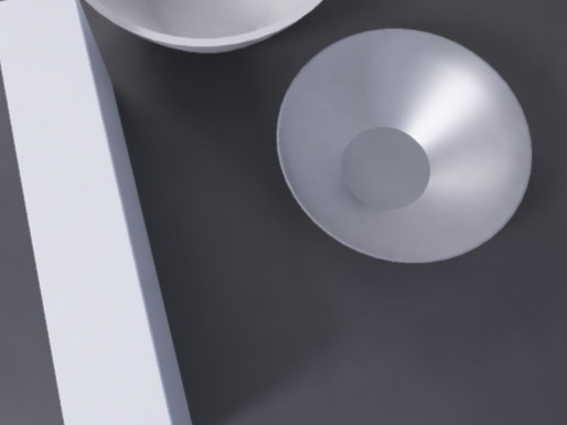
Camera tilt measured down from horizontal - 72 deg
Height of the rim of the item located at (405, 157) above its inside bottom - 0.046 m
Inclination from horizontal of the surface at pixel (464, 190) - 43 deg
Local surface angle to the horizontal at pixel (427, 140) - 40 deg
